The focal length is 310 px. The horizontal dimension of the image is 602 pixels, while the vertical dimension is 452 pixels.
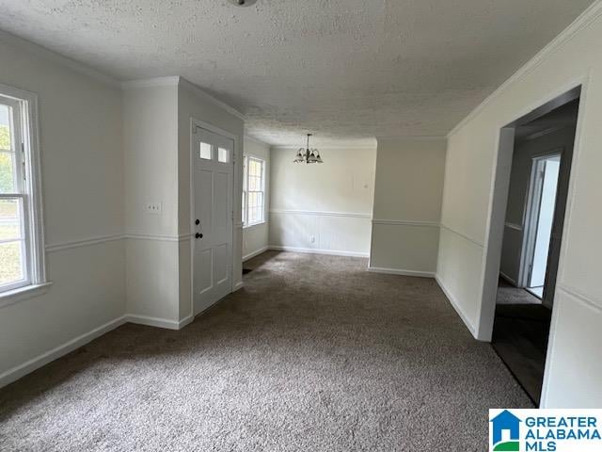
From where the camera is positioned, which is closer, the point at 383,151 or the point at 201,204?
the point at 201,204

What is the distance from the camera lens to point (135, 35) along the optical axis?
2039 mm

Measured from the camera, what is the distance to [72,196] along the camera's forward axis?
8.42ft

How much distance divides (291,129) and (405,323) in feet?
11.1

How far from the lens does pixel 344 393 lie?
2178 millimetres

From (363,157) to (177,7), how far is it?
5203mm

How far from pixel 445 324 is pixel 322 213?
3.90 meters

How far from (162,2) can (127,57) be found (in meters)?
0.95

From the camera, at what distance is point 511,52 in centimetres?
211

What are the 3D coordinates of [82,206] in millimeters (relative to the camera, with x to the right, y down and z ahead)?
(-1892, -167, 2658)

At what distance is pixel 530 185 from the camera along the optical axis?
476cm

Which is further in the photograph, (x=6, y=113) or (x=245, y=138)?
(x=245, y=138)

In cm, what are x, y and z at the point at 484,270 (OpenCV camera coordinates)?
(179, 43, 298)

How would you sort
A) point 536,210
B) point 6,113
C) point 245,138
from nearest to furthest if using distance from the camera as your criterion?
point 6,113, point 536,210, point 245,138

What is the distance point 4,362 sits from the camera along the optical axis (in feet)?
7.02

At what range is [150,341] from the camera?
281 centimetres

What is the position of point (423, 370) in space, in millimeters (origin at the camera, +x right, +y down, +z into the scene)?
(988, 1162, 2473)

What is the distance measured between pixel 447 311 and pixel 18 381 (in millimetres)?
4139

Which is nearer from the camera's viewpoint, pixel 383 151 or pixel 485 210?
pixel 485 210

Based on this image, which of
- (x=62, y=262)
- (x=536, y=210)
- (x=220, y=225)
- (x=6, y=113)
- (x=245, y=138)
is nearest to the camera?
(x=6, y=113)

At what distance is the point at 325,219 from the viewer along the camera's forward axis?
6875 mm

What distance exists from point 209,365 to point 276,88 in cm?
258

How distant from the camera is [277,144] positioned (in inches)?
263
